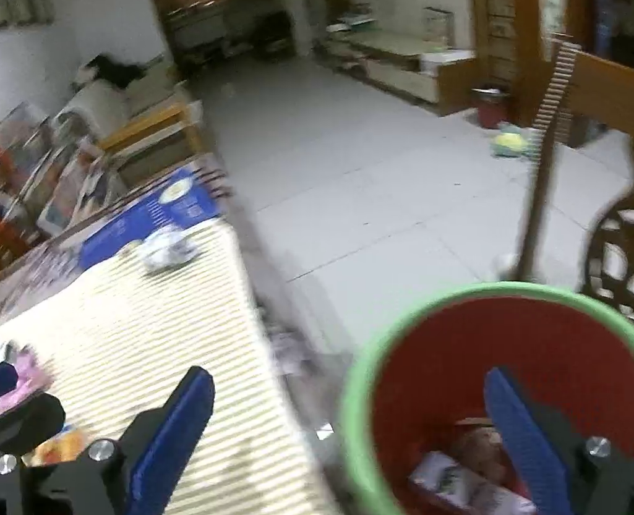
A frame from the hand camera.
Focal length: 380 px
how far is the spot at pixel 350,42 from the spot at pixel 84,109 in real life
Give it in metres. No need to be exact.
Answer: 2.3m
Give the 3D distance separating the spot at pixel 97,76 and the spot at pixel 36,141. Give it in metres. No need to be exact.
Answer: 1.8m
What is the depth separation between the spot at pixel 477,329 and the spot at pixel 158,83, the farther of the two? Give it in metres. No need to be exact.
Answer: 2.6m
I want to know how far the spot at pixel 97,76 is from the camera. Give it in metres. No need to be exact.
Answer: 2.7m
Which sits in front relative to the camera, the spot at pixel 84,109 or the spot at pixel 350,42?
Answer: the spot at pixel 84,109
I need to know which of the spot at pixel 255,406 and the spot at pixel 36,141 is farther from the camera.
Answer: the spot at pixel 36,141
